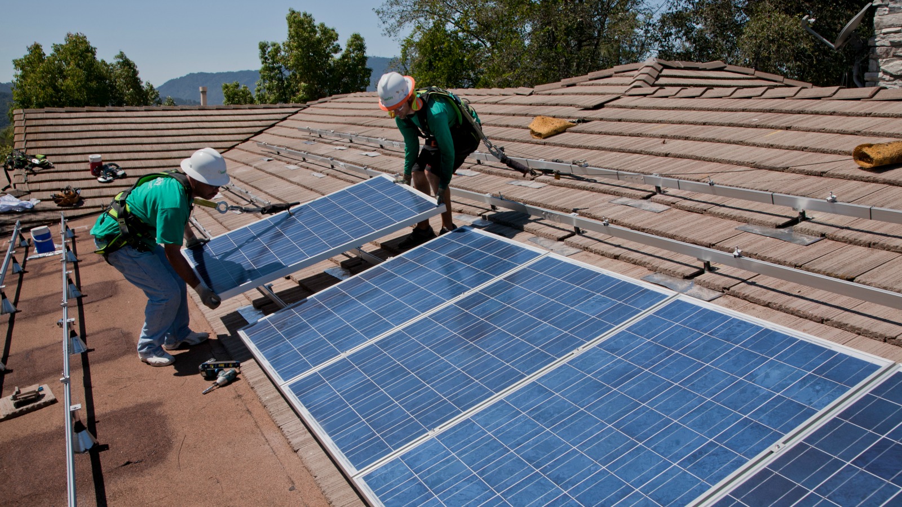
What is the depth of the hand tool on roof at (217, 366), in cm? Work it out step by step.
Endpoints: (202, 376), (239, 361)
Actual span ≈ 32.7 cm
Apparent span = √((239 - 202)² + (376 - 361)²) = 40 px
Focal length ≈ 660 px
Distance = focal length × actual span / apparent span = 660 × 32.7 / 40 = 539.6 cm
